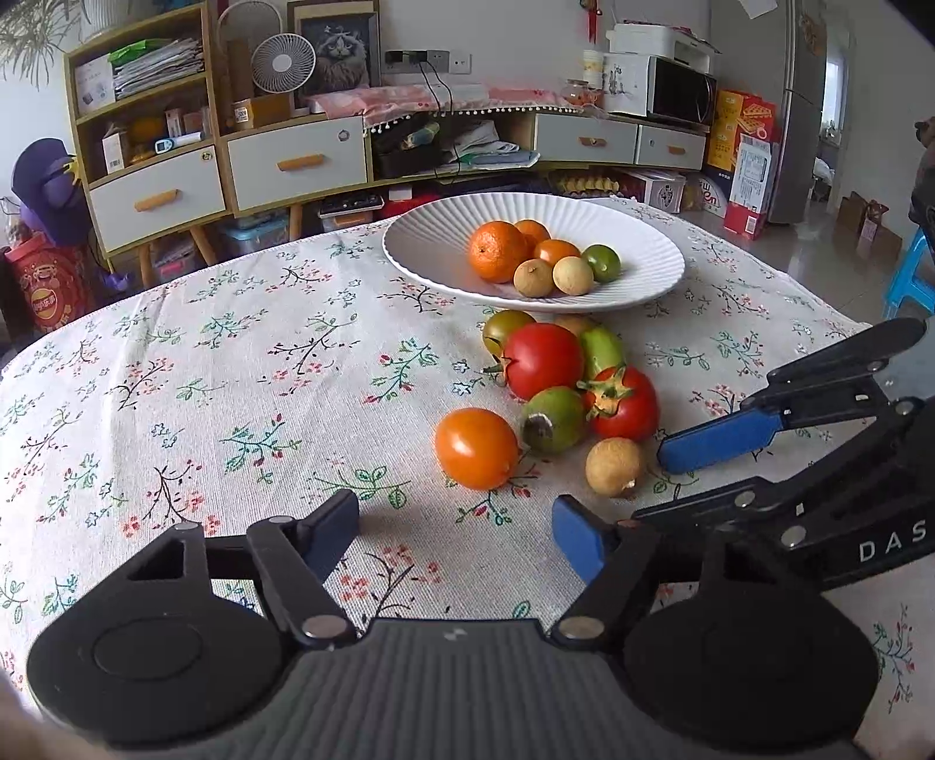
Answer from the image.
camera-to-white ribbed plate distance - 30.6cm
the green fruit at [553, 415]_width - 2.7cm
larger camera distance the red tomato at [543, 355] or the smaller orange tomato at [475, 444] - the red tomato
the smaller orange tomato at [475, 444] breadth - 3.3cm
